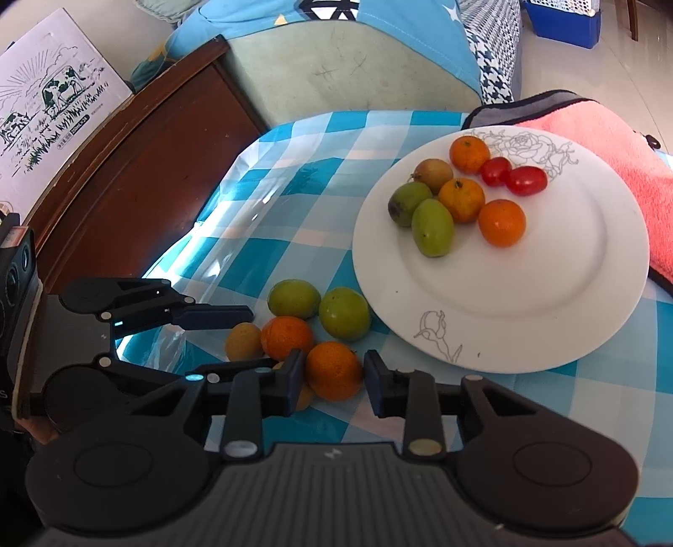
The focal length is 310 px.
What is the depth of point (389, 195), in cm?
22.8
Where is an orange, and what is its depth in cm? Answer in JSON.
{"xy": [334, 370], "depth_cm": 15.1}
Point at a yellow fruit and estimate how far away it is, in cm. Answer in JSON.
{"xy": [244, 342], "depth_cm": 19.8}
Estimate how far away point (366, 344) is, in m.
0.182
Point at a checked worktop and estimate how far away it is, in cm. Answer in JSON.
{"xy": [543, 387], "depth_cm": 12.5}
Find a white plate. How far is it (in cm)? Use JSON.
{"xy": [547, 316], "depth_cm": 13.4}
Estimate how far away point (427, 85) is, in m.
0.275
